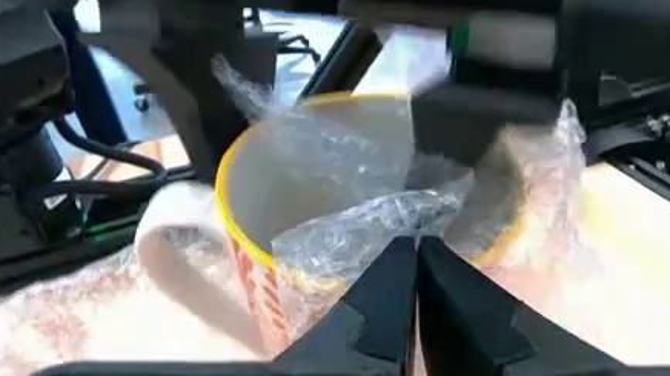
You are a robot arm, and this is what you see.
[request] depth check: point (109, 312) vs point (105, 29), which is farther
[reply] Point (109, 312).
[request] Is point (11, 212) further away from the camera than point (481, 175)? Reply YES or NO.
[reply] YES.
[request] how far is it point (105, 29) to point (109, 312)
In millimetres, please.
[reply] 175 mm.
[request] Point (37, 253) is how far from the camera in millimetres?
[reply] 293 mm.
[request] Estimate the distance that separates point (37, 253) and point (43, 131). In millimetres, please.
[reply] 69 mm.
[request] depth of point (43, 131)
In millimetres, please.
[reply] 290 mm.
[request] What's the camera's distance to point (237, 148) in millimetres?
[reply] 148 mm.
